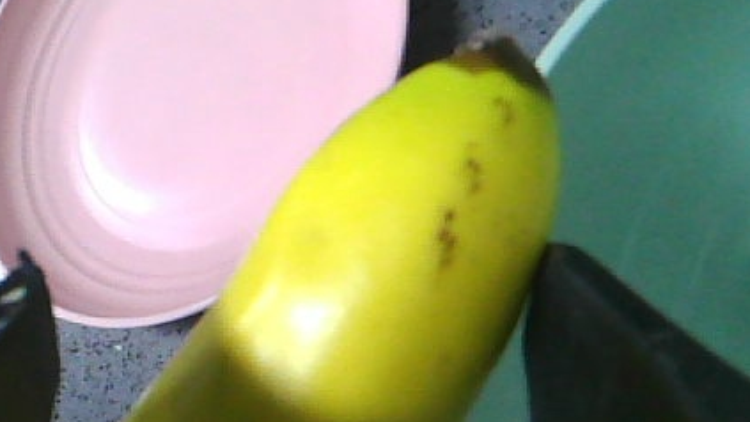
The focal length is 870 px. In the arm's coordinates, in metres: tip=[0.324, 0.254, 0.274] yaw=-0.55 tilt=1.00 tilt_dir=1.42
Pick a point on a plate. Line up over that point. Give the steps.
Plate: at (211, 54)
Where the gripper would land: (274, 321)
Gap right in the image ~ -0.109 m
Gap up in the image ~ 0.153 m
Image right, in the arm's axes = (cos(yaw), sin(yaw)) = (cos(-0.55), sin(-0.55)) = (0.853, -0.523)
Image up, in the arm's axes = (-sin(yaw), cos(yaw)) = (0.523, 0.853)
Move = gap right * image right + gap up * image up = -0.109 * (0.853, -0.523) + 0.153 * (0.523, 0.853) = (-0.013, 0.188) m
New position = tip + move = (0.324, 0.254) + (-0.013, 0.188) = (0.311, 0.442) m
Distance to move = sqrt((-0.013)**2 + 0.188**2) = 0.188 m
Lined up before the move (within 0.02 m)? 0.188 >= 0.02, so no
